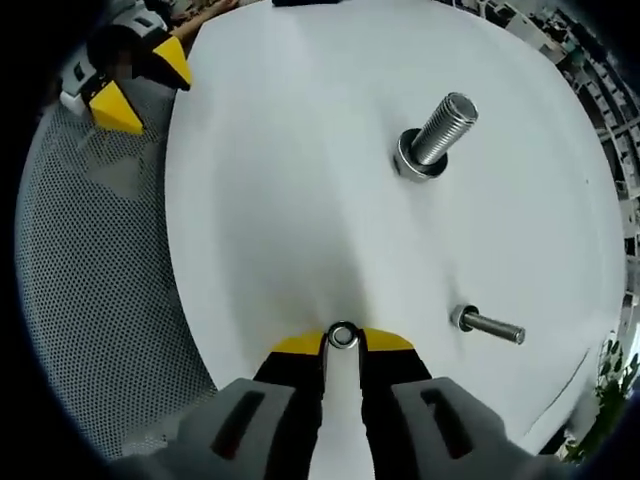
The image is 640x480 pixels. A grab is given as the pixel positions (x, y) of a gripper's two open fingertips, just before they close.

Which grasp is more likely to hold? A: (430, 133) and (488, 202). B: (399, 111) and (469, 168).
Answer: B

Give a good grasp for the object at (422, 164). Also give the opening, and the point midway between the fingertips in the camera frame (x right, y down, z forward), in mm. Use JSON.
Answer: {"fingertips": [[420, 115], [454, 158]], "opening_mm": 32, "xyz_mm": [59, -58, 99]}

